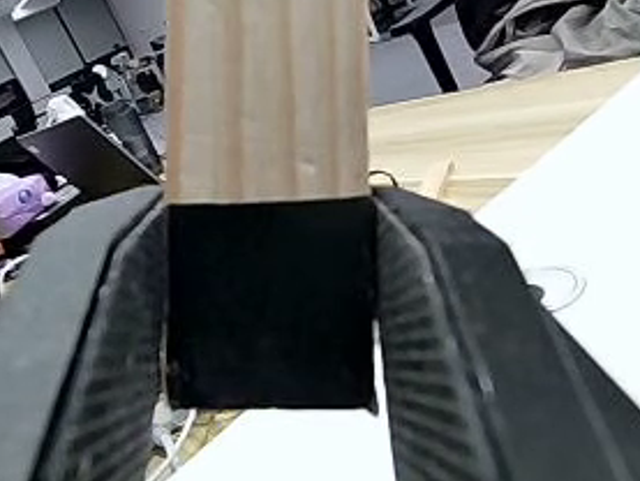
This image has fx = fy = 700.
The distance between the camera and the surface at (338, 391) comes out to 0.098 meters.
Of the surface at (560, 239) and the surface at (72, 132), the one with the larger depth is the surface at (72, 132).
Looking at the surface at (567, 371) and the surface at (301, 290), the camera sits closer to the surface at (567, 371).
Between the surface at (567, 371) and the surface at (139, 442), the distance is 0.046 meters.
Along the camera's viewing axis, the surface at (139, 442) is 0.079 meters out.
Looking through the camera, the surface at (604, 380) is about 0.065 meters away.
